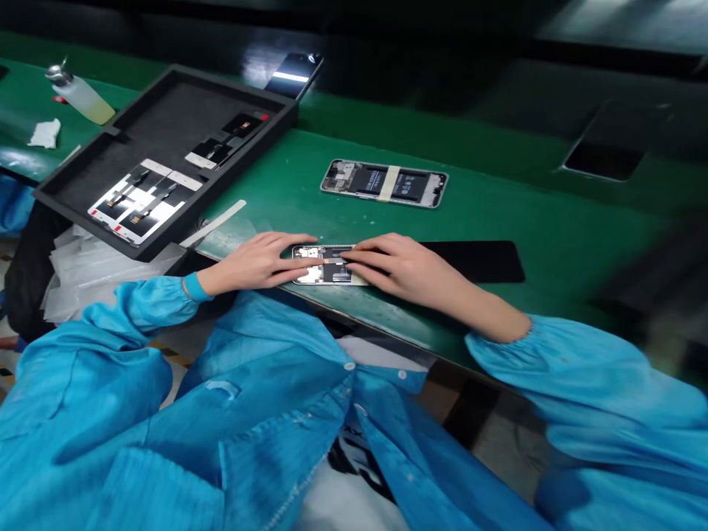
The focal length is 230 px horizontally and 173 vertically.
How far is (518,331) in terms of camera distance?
0.306m

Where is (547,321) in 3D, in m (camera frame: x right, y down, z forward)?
(0.176, 0.073, 0.329)

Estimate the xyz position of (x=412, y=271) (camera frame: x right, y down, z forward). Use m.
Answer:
(0.054, 0.007, 0.286)

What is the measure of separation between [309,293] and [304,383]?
0.157 meters

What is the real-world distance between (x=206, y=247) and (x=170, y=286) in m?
0.105

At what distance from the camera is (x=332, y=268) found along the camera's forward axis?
343 mm

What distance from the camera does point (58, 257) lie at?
0.337m

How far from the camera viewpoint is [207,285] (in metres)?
0.261

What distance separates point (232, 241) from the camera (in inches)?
12.74

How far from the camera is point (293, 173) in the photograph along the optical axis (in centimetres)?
37.3

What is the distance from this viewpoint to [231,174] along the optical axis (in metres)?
0.347

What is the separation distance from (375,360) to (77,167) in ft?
2.529

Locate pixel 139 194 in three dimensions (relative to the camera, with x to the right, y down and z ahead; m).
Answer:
(-0.335, -0.158, 0.275)

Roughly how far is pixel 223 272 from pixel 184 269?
0.125m

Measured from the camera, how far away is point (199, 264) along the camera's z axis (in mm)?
326

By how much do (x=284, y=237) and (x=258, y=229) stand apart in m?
0.070

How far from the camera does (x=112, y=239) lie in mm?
248
